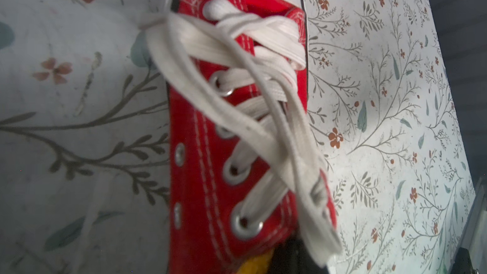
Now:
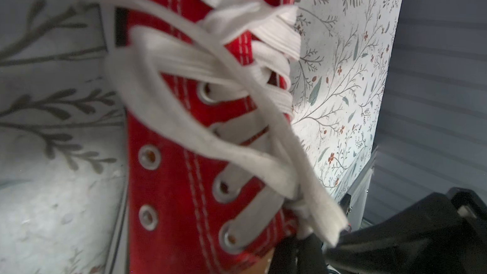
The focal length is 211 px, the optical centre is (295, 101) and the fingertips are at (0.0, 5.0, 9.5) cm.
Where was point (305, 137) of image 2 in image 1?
[368, 168]
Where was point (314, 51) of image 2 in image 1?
[347, 78]
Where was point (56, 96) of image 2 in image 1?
[139, 141]
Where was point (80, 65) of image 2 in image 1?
[154, 116]
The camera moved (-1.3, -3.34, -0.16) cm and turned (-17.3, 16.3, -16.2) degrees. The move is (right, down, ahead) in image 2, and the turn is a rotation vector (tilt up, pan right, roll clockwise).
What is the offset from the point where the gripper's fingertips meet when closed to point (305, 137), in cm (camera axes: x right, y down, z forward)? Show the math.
Match in image 1: (368, 168)
Lens distortion: small
Corrected for the turn = (368, 168) rotated by (17.3, -16.3, 16.2) degrees = (293, 109)
Disparity in y = 109 - 137 = -28 px
Pixels from centre = 109 - 101 = 8 px
Depth = (focal length * move down - pixels from centre * move ahead) / disparity = (211 * (-3.34) - 8 * (-0.16)) / (-28) = (-704.74 - (-1.28)) / (-28) = -703.46 / (-28) = 25.1 cm
Right of the camera: about 1.3 cm
Down from the camera: about 4.0 cm
From the fingertips = (right, down, depth) - fingertips = (1.3, 4.0, 25.1) - (0.0, 5.0, 9.5) = (1.3, -1.0, 15.6) cm
If I closed now, would that point be between the fingertips? no
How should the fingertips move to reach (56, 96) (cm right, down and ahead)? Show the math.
Match in image 1: (139, 141)
Lens distortion: small
Corrected for the turn = (139, 141) rotated by (17.3, -16.3, 16.2) degrees = (14, 7)
Disparity in y = 7 - 96 = -89 px
Pixels from centre = 7 - 101 = -94 px
Depth = (focal length * move down - pixels from centre * move ahead) / disparity = (211 * (-3.34) - (-94) * (-0.16)) / (-89) = (-704.74 - 15.04) / (-89) = -719.78 / (-89) = 8.1 cm
Right of the camera = (x - centre x) * depth / focal length = (56 - 295) * 8.1 / 211 = -9.2 cm
Down from the camera = (y - centre y) * depth / focal length = (96 - 101) * 8.1 / 211 = -0.2 cm
From the fingertips = (right, down, depth) - fingertips = (-9.2, -0.2, 8.1) - (0.0, 5.0, 9.5) = (-9.2, -5.2, -1.4) cm
If I closed now, would that point be between the fingertips? no
